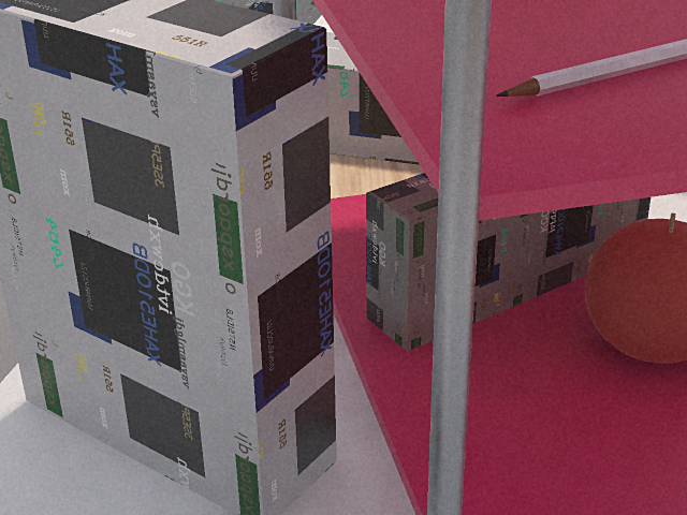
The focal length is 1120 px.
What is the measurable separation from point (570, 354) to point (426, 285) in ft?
0.285

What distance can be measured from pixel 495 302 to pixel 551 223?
53 mm

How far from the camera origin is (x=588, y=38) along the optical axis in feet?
1.676

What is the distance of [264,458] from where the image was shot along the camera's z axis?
0.489 m

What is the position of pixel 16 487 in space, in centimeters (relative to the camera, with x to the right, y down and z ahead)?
(-15.7, 11.0, 53.5)

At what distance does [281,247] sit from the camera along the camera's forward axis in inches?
17.71

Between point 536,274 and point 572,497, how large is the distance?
6.34 inches

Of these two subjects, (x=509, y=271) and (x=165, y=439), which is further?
(x=509, y=271)

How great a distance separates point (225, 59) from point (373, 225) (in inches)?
8.15

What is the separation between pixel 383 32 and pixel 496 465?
20.9 centimetres

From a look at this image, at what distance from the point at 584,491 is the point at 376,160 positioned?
1.189 feet

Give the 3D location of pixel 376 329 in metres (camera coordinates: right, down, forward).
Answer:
(0.018, 0.040, 0.624)

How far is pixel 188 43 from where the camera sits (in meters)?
0.417

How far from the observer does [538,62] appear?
0.487 m

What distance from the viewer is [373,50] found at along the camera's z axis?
1.648 ft

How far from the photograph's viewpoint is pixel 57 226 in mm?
498

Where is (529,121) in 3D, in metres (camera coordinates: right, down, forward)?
(0.072, -0.053, 0.437)

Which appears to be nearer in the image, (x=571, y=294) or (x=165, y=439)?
(x=165, y=439)

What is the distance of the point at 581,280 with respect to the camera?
2.176 ft

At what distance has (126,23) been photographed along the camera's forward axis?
0.437 m
